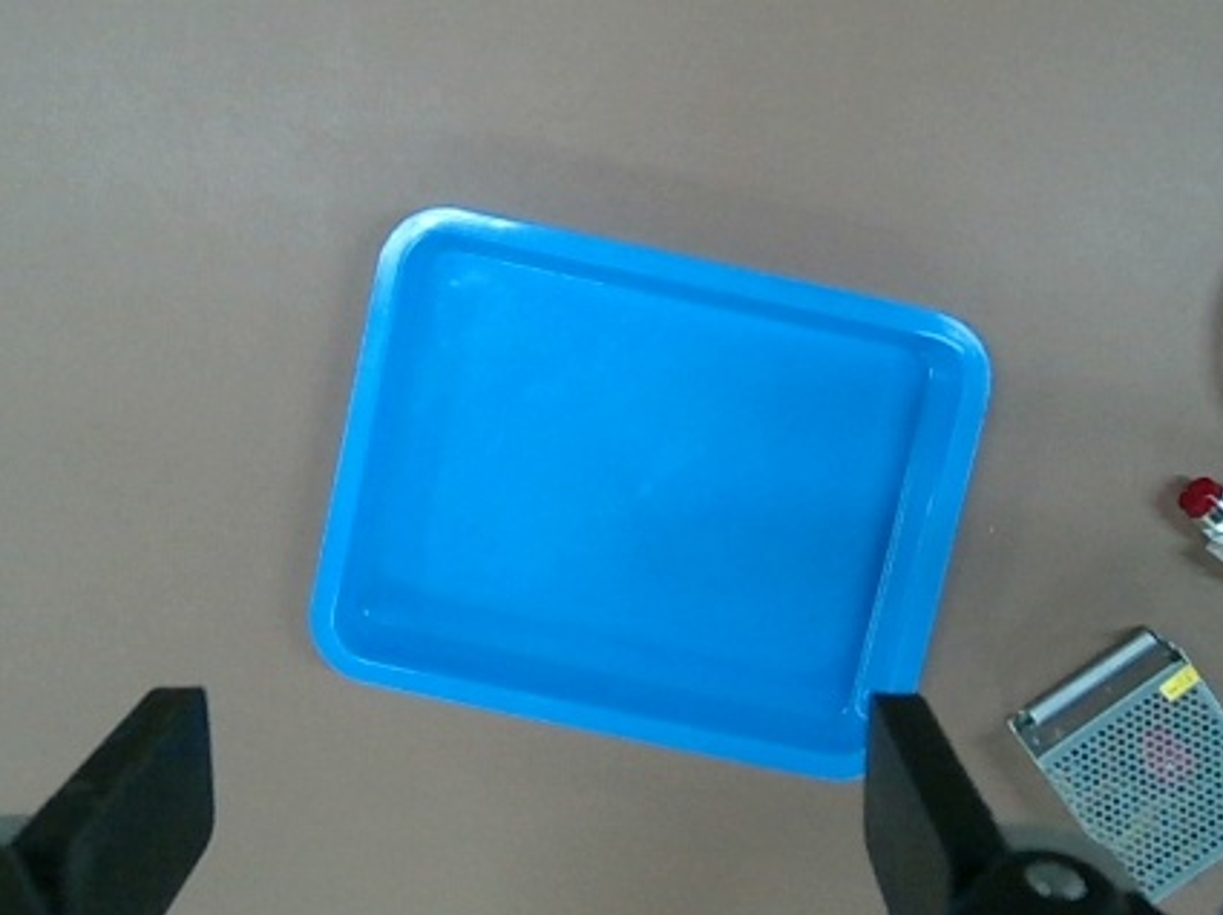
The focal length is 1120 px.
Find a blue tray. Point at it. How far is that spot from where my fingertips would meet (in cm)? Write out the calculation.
Where the fingertips would meet: pixel (537, 756), depth ≈ 16.4 cm
Blue tray: pixel (646, 502), depth ≈ 63.1 cm
Ahead = object depth − fingertip depth = 63.1 − 16.4 = 46.7 cm
Right of the fingertips ≈ 3.2 cm
Down from the fingertips ≈ 3.2 cm
Total distance = √(ahead² + right² + down²) = √(46.7² + 3.2² + 3.2²) = 46.9 cm
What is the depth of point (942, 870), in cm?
11.6
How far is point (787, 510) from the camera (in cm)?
63.3
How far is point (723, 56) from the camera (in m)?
0.615
